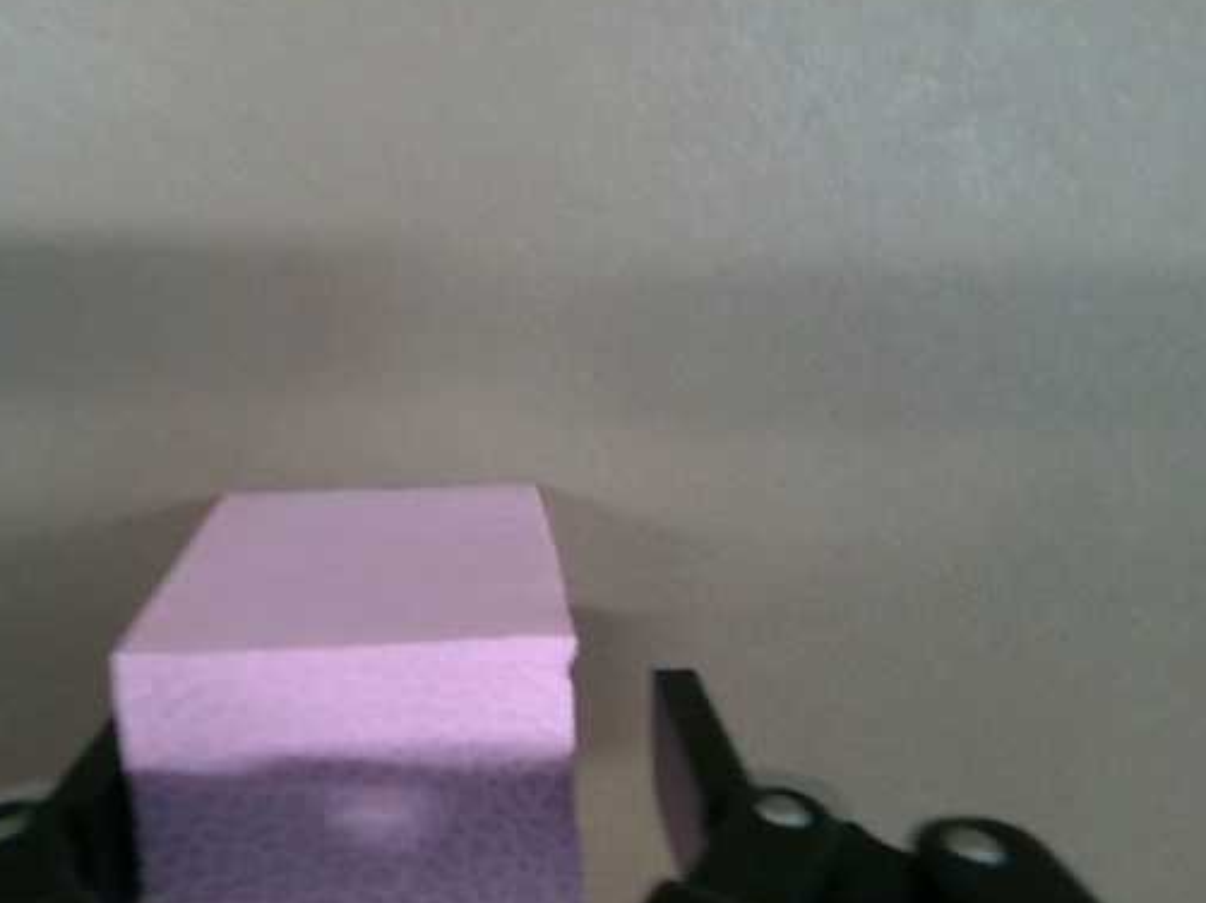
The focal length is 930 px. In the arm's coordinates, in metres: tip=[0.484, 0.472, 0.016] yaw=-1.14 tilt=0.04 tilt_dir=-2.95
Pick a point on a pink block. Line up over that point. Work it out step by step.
Pink block: at (347, 702)
Spot straight below the gripper: (422, 695)
Offset right in the image ≈ -0.006 m
Offset up in the image ≈ 0.025 m
Image right, in the arm's axes = (cos(yaw), sin(yaw)) = (cos(-1.14), sin(-1.14)) = (0.418, -0.909)
Image up, in the arm's axes = (-sin(yaw), cos(yaw)) = (0.909, 0.418)
Move = offset right × image right + offset up × image up = -0.006 × (0.418, -0.909) + 0.025 × (0.909, 0.418) = (0.020, 0.016) m
New position = tip + move = (0.484, 0.472) + (0.020, 0.016) = (0.504, 0.488) m
Length of the move = √(0.020² + 0.016²) = 0.026 m
Lined up to begin with (within 0.02 m)? 0.026 ≥ 0.02, so no
